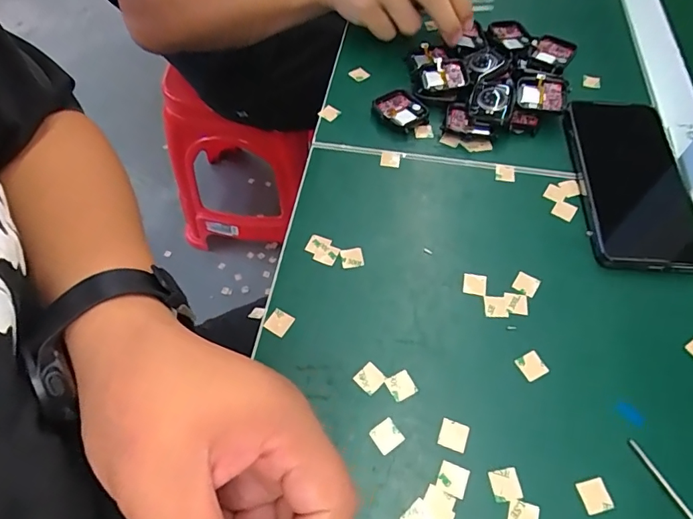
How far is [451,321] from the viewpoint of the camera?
12.49 inches

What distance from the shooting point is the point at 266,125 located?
0.809 meters

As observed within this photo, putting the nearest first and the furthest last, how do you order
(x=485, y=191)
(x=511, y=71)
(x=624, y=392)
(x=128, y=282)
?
(x=128, y=282), (x=624, y=392), (x=485, y=191), (x=511, y=71)

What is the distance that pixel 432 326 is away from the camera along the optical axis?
0.315 meters

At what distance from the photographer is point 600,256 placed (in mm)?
336

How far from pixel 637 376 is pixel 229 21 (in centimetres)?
50.9

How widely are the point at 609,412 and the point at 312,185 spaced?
257mm

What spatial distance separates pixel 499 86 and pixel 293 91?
36.6 centimetres

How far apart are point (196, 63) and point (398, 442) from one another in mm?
687

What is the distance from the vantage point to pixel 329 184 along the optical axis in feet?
1.246

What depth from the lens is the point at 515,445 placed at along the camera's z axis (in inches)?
10.80

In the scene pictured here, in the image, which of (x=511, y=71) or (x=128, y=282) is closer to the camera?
(x=128, y=282)

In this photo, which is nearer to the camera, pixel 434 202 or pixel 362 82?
pixel 434 202

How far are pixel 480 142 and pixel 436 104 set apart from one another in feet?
0.176

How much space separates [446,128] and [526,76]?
9.3cm

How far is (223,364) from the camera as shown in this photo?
20.7cm

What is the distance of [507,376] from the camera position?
0.978ft

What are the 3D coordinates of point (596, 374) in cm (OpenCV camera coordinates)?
(15.7, 7.2, 29.8)

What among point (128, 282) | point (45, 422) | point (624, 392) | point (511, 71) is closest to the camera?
point (45, 422)

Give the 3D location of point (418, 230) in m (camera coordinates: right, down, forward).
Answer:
(0.053, -0.022, 0.353)

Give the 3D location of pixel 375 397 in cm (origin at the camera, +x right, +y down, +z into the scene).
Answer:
(1.8, 8.3, 29.1)

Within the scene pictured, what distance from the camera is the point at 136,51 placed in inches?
92.72

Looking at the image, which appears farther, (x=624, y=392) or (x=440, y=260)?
(x=440, y=260)
